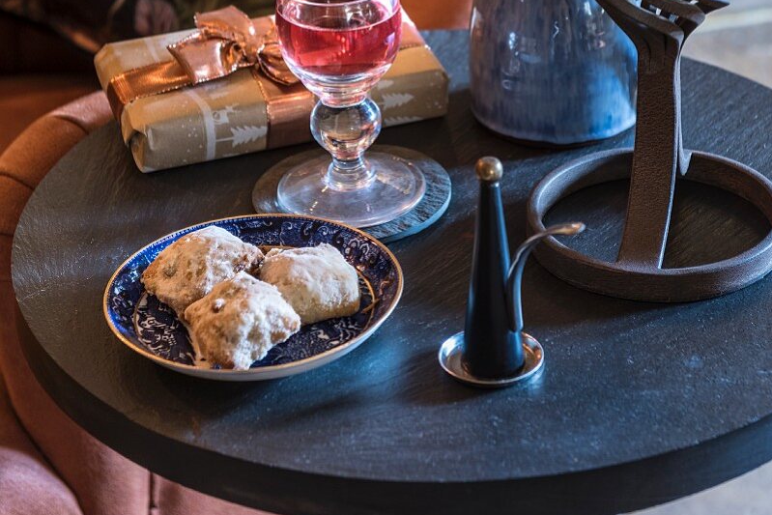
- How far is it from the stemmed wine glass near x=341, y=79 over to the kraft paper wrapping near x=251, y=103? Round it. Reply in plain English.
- The estimated distance from the kraft paper wrapping near x=251, y=103 to the stemmed wine glass near x=341, y=79 is 8 cm.
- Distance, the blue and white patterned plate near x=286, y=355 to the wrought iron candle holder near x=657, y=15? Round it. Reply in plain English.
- The 3D distance between the blue and white patterned plate near x=286, y=355 and the wrought iron candle holder near x=657, y=15 comes to 21 cm.
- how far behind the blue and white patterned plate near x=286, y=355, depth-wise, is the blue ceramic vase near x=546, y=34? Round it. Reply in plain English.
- The range offset of the blue ceramic vase near x=546, y=34 beyond the blue and white patterned plate near x=286, y=355 is 14 cm.
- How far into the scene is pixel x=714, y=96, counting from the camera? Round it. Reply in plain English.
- The camera sees pixel x=714, y=96 at a depth of 109 cm.
